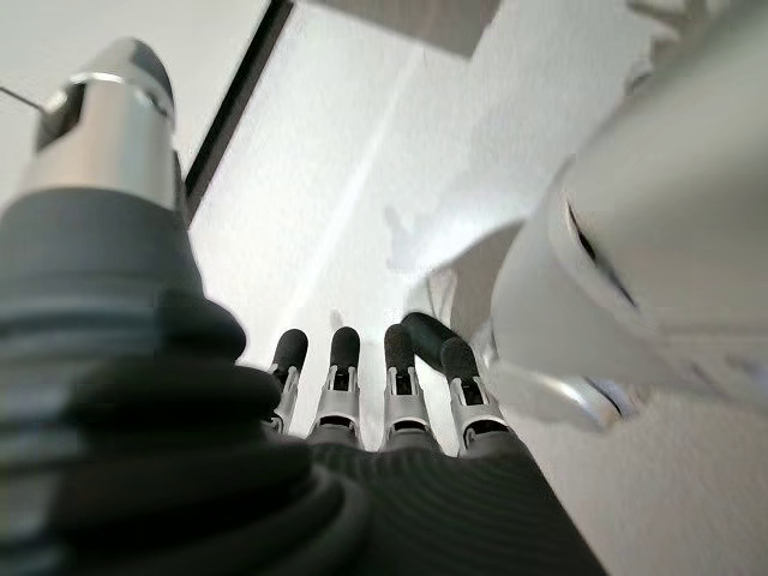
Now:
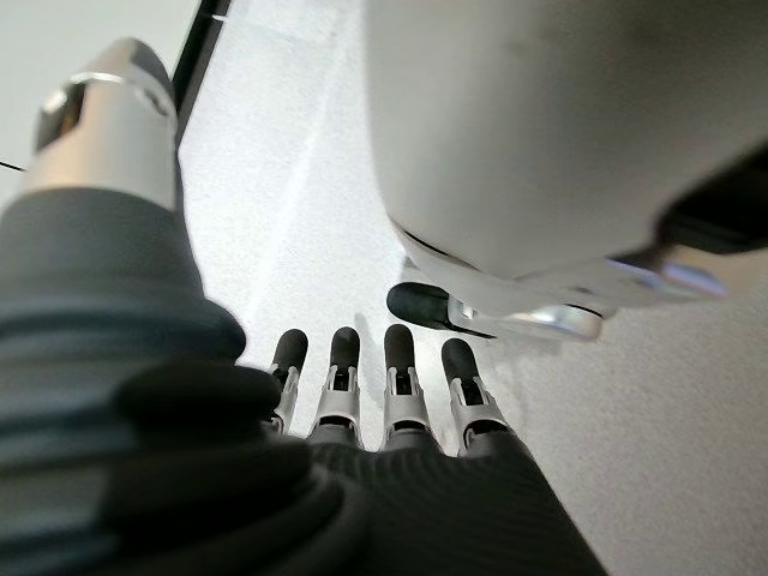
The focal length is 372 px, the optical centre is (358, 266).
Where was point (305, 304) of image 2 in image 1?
[352, 307]
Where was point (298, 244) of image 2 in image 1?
[351, 244]
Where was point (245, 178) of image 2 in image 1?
[303, 170]
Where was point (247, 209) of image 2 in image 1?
[302, 202]
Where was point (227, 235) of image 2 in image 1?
[278, 227]
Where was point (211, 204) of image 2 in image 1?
[265, 193]
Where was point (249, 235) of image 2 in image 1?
[300, 230]
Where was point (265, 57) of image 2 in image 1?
[337, 46]
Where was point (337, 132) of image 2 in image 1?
[405, 133]
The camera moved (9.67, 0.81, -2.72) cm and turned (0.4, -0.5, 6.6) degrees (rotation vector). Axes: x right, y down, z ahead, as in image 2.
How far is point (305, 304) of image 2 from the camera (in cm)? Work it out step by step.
In image 1: (352, 307)
Lens distortion: small
Without the rotation = (352, 307) rotated by (-0.4, 0.5, -6.6) degrees = (360, 310)
Shift in x = 360 - 305 = 55 px
Pixels from centre = 360 - 358 = 2 px
Depth = (focal length * move right - pixels from centre * move ahead) / shift = (372 * 9.67 - 2 * (-2.72)) / 55 = (3597.24 - (-5.44)) / 55 = 3602.68 / 55 = 65.5 cm
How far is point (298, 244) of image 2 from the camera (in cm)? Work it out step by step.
In image 1: (351, 244)
Lens distortion: small
Without the rotation = (351, 244) rotated by (-0.4, 0.5, -6.6) degrees = (352, 247)
Shift in x = 352 - 298 = 54 px
Pixels from centre = 352 - 358 = -6 px
Depth = (focal length * move right - pixels from centre * move ahead) / shift = (372 * 9.67 - (-6) * (-2.72)) / 54 = (3597.24 - 16.32) / 54 = 3580.92 / 54 = 66.3 cm
